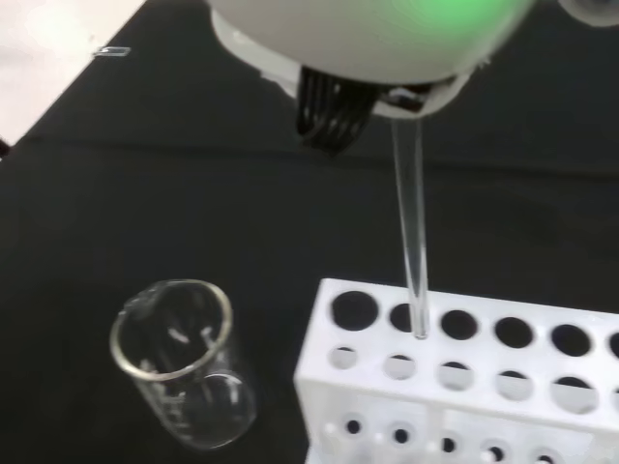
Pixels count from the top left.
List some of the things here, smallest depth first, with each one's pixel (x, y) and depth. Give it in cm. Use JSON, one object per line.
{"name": "clear glass beaker", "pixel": [174, 338], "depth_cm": 36.9}
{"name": "white test tube rack", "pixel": [505, 382], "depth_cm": 38.6}

